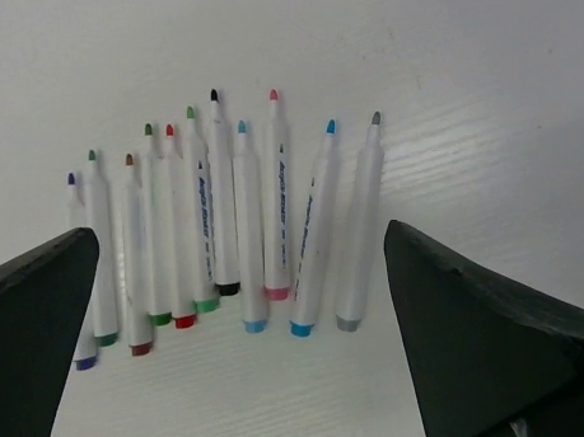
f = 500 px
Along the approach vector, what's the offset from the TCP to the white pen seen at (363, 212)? 69 mm
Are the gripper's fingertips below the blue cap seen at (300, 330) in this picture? no
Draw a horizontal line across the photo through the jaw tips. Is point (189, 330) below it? yes
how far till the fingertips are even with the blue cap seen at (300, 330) 23 mm
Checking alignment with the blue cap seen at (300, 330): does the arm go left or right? right
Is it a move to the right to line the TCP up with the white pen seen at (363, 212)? yes
